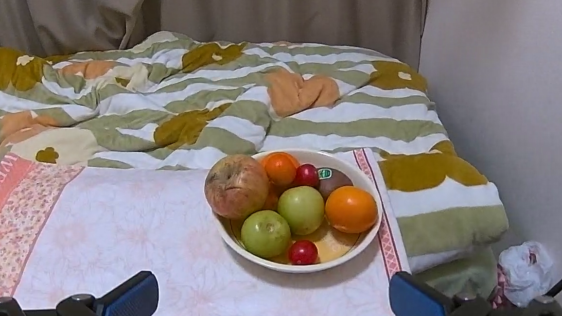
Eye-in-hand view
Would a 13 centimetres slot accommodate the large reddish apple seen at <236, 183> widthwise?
Yep.
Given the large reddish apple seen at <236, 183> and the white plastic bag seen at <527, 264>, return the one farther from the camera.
The white plastic bag.
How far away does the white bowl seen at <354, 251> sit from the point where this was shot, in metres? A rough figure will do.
0.37 metres.
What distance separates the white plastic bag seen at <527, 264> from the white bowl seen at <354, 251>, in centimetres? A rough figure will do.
60 centimetres.
